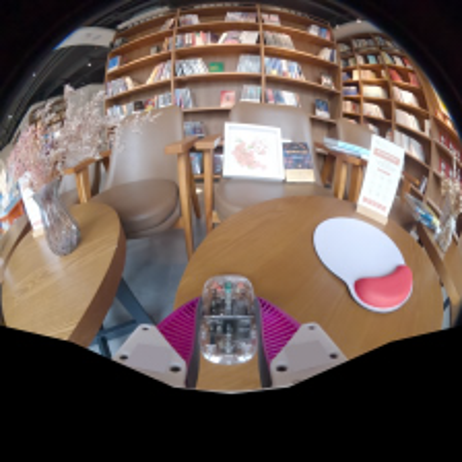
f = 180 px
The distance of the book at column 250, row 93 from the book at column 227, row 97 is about 30.9 centimetres.
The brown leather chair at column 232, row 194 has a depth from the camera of 68.5 centimetres.
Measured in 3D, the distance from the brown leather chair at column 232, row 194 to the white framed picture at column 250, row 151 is 29.7 centimetres.
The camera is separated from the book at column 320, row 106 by 145.2 centimetres.
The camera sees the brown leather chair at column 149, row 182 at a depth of 83.8 centimetres.
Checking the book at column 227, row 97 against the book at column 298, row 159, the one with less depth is the book at column 298, row 159.
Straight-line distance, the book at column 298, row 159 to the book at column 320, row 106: 137.4 centimetres.
